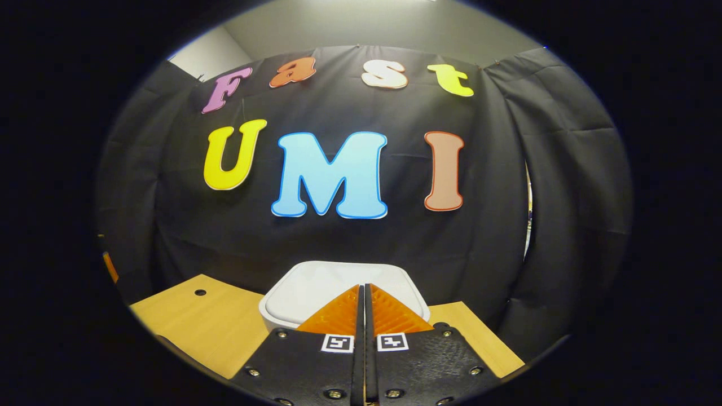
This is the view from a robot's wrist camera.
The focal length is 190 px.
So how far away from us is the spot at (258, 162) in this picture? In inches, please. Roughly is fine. ~20 inches.
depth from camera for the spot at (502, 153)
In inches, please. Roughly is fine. ~20 inches.
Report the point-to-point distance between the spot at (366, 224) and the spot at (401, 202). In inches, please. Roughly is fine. ~5 inches.
